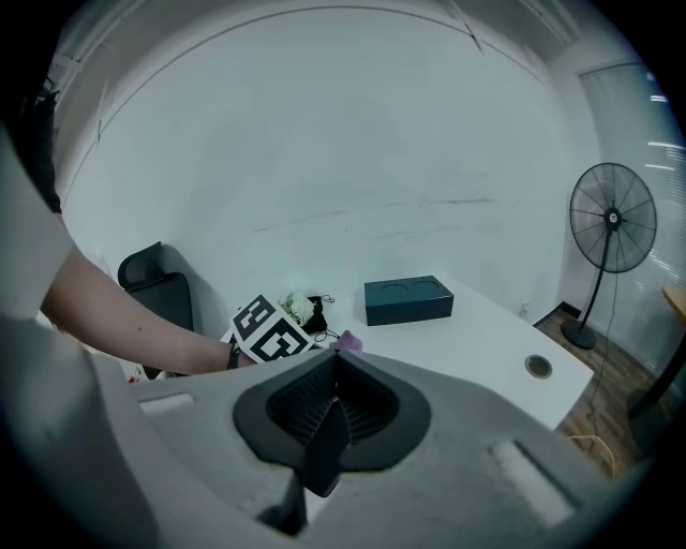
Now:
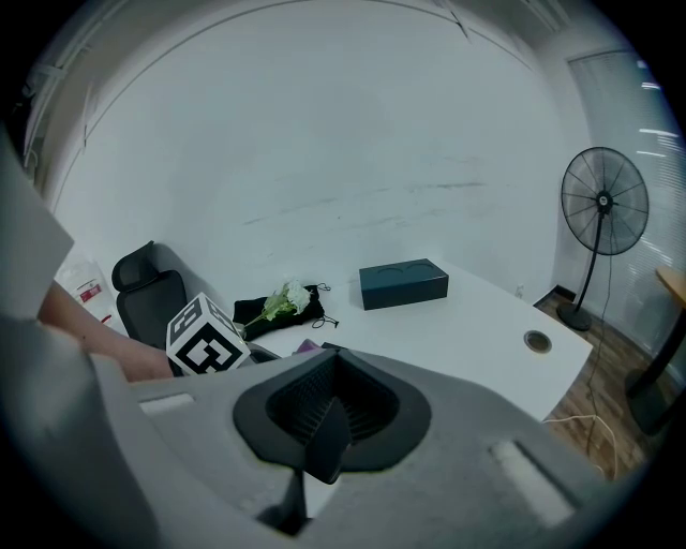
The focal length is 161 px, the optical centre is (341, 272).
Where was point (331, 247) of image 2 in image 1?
[338, 259]
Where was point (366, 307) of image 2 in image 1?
[369, 322]
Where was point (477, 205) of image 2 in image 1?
[485, 221]
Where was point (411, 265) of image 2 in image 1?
[416, 282]
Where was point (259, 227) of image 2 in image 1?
[267, 237]
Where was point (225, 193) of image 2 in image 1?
[235, 200]
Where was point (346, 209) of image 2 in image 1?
[354, 223]
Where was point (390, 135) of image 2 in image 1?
[401, 150]
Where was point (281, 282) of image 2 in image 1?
[285, 292]
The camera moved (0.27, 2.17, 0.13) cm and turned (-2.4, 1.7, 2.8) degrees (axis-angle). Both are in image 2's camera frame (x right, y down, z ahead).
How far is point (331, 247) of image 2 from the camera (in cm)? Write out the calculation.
In image 1: (338, 259)
Lens distortion: small
With the camera's turn undone = (338, 259) rotated by (2.4, -1.7, -2.8) degrees = (332, 252)
Disparity in y = 252 − 247 = 5 px, too small to triangulate
Estimated depth ≈ 56.3 cm
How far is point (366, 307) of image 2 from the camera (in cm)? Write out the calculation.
In image 1: (369, 322)
Lens distortion: small
With the camera's turn undone = (369, 322) rotated by (2.4, -1.7, -2.8) degrees = (366, 313)
Disparity in y = 313 − 307 = 6 px, too small to triangulate
Estimated depth ≈ 43.9 cm
